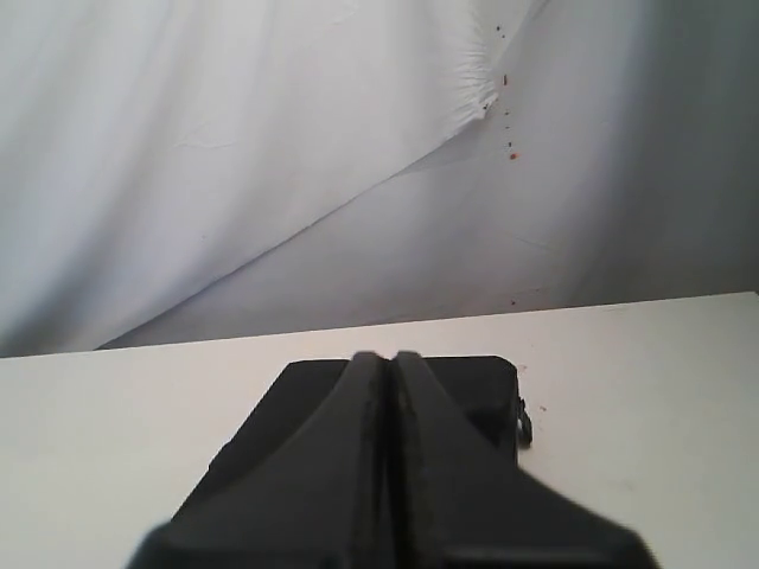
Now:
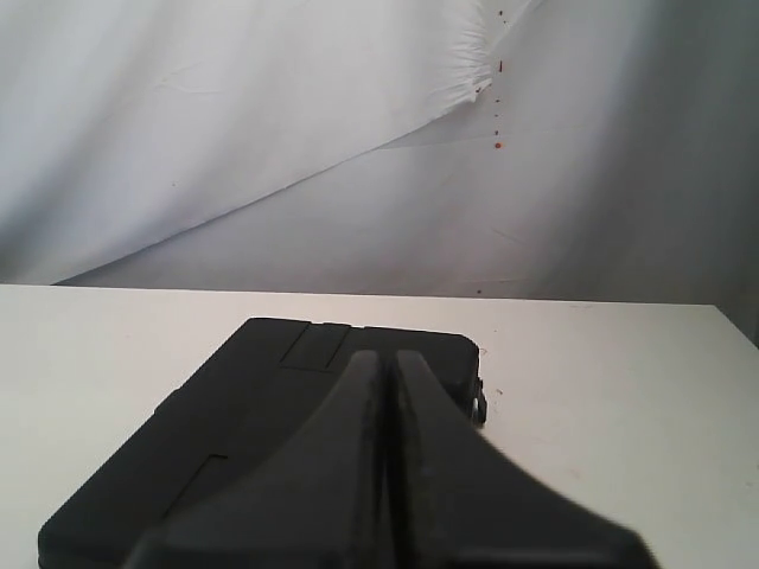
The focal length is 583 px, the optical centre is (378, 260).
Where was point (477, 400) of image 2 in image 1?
[520, 420]
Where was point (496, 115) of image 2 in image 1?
[506, 128]
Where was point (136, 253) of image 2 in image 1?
[177, 306]
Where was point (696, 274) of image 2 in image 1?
[733, 259]
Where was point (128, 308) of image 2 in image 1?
[174, 364]
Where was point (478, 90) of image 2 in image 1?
[485, 107]
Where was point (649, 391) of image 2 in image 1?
[695, 391]
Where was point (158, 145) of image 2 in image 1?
[185, 201]
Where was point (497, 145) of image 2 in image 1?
[512, 156]
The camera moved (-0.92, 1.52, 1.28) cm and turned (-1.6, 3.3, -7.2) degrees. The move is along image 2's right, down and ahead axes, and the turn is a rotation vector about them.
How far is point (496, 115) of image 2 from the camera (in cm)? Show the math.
In image 1: (506, 128)
Lens distortion: small
Without the rotation = (506, 128) rotated by (1.6, -3.3, 7.2) degrees = (488, 127)
Shift in y = 127 - 115 = 12 px
Pixels from centre = 127 - 260 = -133 px
Depth = (focal length * move down - pixels from centre * move ahead) / shift = (583 * 1.52 - (-133) * 1.28) / 12 = (886.16 - (-170.24)) / 12 = 1056.4 / 12 = 88.0 cm
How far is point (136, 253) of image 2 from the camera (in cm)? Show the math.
In image 1: (177, 306)
Lens distortion: small
Without the rotation = (177, 306) rotated by (1.6, -3.3, 7.2) degrees = (136, 262)
Shift in y = 262 - 253 = 9 px, too small to triangulate
Depth by eye ≈ 102.6 cm
